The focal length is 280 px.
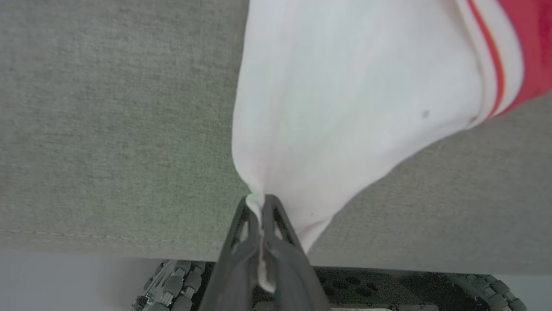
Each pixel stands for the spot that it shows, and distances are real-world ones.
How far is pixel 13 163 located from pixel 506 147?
0.228 metres

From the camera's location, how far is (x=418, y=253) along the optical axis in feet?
0.540

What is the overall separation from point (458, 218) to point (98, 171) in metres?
0.184

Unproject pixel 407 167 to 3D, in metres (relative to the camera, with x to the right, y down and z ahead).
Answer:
(0.065, 0.006, 0.139)

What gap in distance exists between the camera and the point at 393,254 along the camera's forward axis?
0.532ft

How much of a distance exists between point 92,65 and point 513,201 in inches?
8.56

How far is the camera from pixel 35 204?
0.116 meters

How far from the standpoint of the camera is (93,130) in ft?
0.363

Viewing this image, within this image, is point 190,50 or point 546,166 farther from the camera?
point 546,166

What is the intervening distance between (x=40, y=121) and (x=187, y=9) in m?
0.075

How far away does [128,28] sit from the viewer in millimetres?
101

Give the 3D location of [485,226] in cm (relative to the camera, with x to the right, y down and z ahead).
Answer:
(12.2, 4.2, 16.3)

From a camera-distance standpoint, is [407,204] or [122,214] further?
[407,204]

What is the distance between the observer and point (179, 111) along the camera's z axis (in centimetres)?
11.3

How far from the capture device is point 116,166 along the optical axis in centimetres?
11.6

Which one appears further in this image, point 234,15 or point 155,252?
point 155,252

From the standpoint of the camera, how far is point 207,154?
120 millimetres
